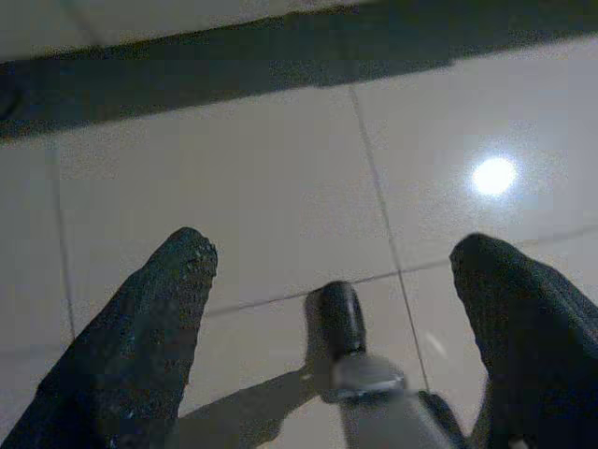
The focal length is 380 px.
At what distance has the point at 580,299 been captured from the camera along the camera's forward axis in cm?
6.8

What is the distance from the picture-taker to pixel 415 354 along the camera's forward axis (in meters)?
0.62

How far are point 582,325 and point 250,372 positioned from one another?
613 millimetres

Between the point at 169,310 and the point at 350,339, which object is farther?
the point at 350,339

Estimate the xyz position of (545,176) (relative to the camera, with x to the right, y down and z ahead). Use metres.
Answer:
(0.443, -0.086, 0.677)

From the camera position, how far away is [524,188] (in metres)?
0.67

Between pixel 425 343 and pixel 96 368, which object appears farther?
pixel 425 343

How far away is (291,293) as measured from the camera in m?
0.65

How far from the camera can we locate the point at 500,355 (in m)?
0.08

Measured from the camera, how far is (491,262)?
0.282ft

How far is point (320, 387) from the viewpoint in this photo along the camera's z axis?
2.006ft

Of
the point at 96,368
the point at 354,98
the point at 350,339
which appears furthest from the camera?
the point at 354,98

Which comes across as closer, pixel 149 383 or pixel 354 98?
pixel 149 383

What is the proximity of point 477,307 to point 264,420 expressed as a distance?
1.966 ft

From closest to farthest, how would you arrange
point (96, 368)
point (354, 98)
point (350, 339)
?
point (96, 368) < point (350, 339) < point (354, 98)

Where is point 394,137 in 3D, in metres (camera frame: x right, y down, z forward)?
(0.172, -0.157, 0.690)

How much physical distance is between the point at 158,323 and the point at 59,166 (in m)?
0.78

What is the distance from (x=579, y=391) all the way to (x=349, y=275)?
0.59 metres

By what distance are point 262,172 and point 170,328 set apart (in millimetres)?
625

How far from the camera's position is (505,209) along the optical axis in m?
0.66

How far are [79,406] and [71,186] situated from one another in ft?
2.48

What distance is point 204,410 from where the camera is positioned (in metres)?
0.61

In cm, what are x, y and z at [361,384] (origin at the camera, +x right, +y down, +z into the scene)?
(5.7, 15.3, 35.7)
